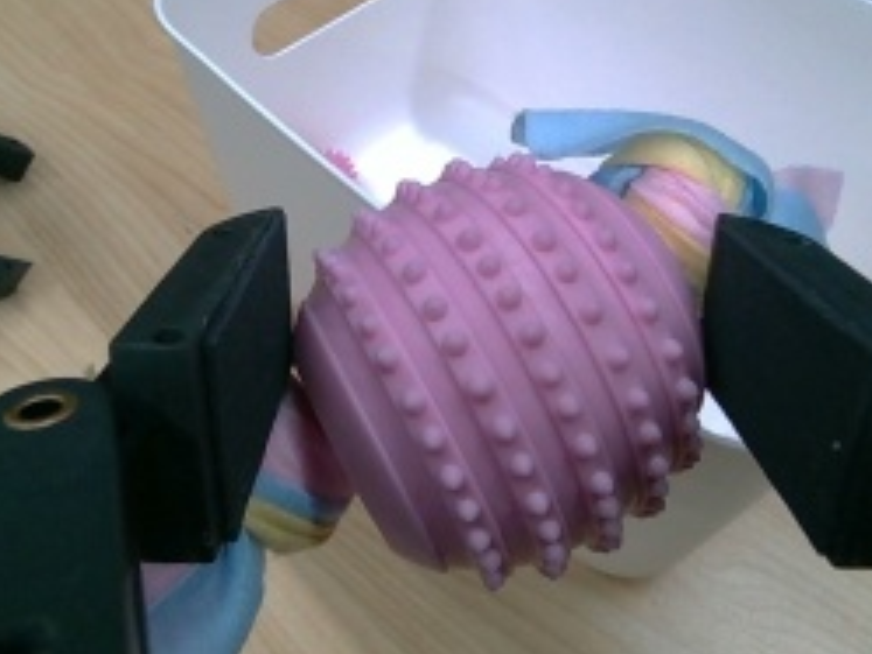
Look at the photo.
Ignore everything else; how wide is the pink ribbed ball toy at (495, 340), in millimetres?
48
